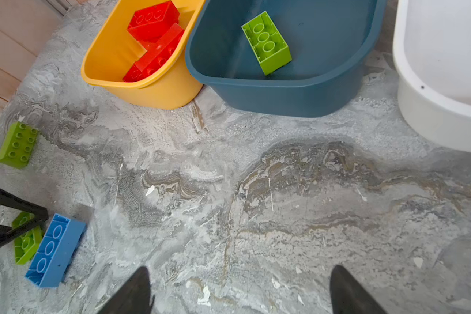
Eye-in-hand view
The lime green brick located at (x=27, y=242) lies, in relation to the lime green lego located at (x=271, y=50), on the left side of it in the image.
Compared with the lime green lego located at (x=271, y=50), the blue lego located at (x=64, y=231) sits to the left in the photo.
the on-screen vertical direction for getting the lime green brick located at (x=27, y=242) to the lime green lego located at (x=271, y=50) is up
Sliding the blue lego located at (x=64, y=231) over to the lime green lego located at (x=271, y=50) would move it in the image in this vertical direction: up.
